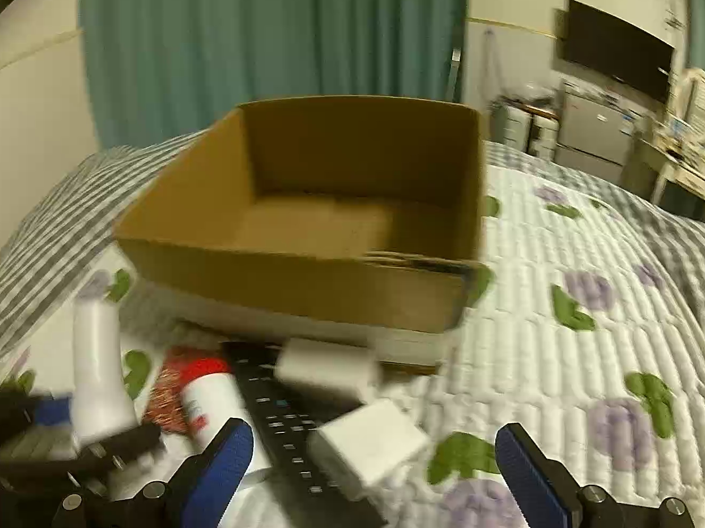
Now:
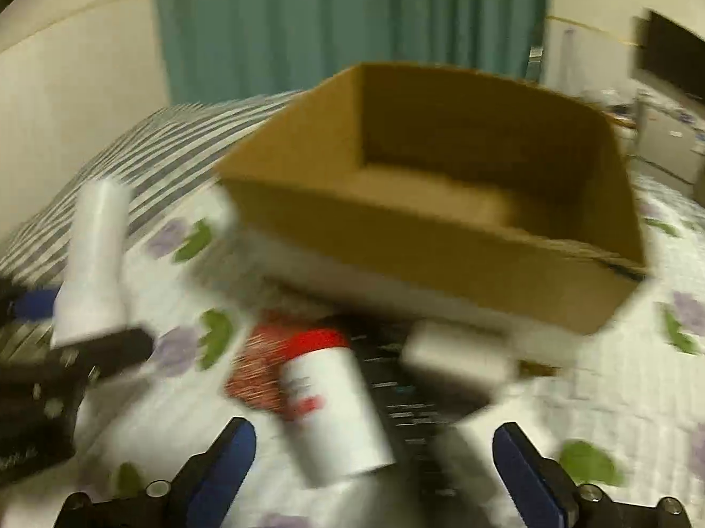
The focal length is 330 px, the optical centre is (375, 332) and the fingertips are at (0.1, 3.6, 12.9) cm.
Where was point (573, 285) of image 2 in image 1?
[414, 292]
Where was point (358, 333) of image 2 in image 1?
[239, 358]
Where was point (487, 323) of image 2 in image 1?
[350, 334]
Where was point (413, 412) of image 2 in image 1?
[288, 422]
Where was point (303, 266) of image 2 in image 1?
[192, 308]
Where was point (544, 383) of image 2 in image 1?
[424, 382]
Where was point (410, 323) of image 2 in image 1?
[285, 343]
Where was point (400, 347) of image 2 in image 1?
[272, 366]
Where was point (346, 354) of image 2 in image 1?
[226, 378]
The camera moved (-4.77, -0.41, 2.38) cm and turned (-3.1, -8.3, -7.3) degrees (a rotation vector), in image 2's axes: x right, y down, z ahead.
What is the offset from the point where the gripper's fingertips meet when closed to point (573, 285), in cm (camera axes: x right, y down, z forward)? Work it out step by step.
Same point in image 1: (414, 292)
Lens distortion: too large to triangulate
Depth by eye: about 11.7 cm
Right of the camera: about 8.2 cm
Down from the camera: about -1.9 cm
From the fingertips = (right, down, depth) - fingertips = (8.2, -1.9, 11.7) - (0.1, 3.6, 12.9) = (8.1, -5.5, -1.2) cm
Between the fingers? no
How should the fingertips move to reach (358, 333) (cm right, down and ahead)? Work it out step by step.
Same point in image 1: (239, 358)
Lens distortion: too large to triangulate
Depth by eye: about 20.1 cm
Right of the camera = (x - centre x) * depth / focal length = (358 - 375) * 20.1 / 330 = -1.0 cm
Down from the camera = (y - centre y) * depth / focal length = (333 - 332) * 20.1 / 330 = 0.1 cm
From the fingertips = (right, down, depth) - fingertips = (-1.0, 0.1, 20.1) - (0.1, 3.6, 12.9) = (-1.1, -3.5, 7.2) cm
Between the fingers? no
